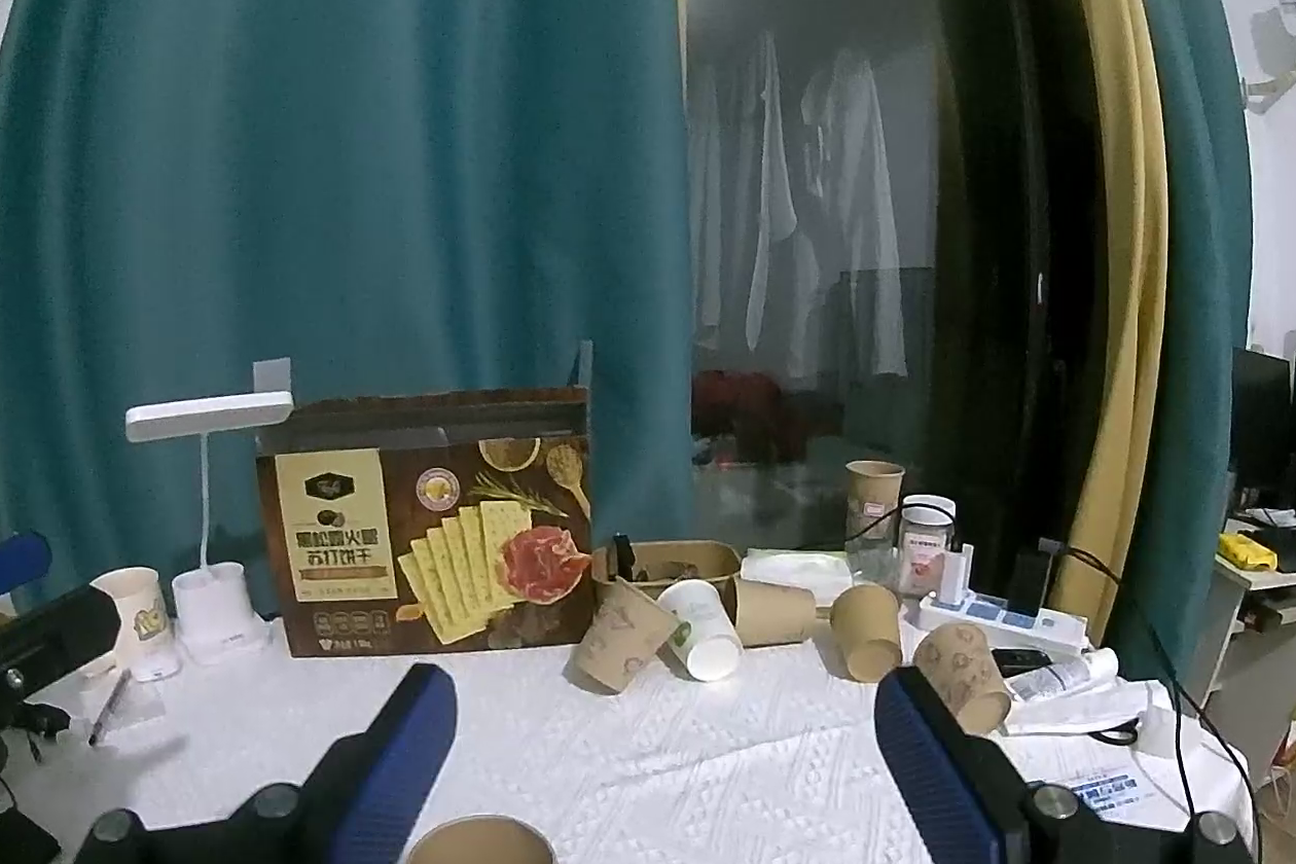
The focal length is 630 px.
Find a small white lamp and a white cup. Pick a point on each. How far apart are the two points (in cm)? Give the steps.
Small white lamp: pixel (215, 607), depth ≈ 56.0 cm
White cup: pixel (706, 644), depth ≈ 56.2 cm
Offset across the image ≈ 52.9 cm
Depth offset = 56.2 - 56.0 = 0.2 cm
Total distance = √(offset across the image² + depth offset²) = √(52.9² + 0.2²) = 52.9 cm
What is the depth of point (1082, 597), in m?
0.928
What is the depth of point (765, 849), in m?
0.368
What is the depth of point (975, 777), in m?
0.077
